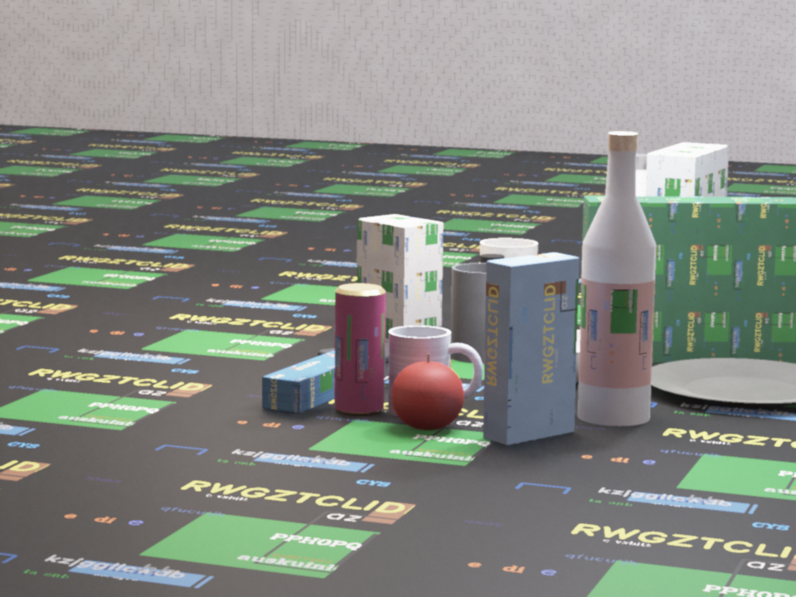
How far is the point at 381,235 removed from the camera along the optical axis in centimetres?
249.8

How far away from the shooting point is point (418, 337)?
2169mm

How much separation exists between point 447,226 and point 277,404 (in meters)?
1.387

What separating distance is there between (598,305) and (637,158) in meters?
0.477

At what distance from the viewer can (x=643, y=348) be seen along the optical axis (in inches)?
82.53

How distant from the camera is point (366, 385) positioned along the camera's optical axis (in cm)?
211.9

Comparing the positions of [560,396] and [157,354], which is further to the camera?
[157,354]

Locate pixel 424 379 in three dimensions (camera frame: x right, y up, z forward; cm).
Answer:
(2.6, -8.2, 204.2)

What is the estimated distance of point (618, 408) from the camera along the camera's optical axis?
2.098 m

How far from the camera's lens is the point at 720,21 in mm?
4526

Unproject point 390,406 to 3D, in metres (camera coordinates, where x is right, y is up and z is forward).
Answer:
(-0.008, -0.115, 2.141)

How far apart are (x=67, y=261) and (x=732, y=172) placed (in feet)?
5.797

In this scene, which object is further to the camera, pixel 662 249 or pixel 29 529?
pixel 662 249

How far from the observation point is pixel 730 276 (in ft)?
7.849

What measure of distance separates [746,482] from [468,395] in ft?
1.161

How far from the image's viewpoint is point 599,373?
2.098 metres

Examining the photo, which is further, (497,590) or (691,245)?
(691,245)
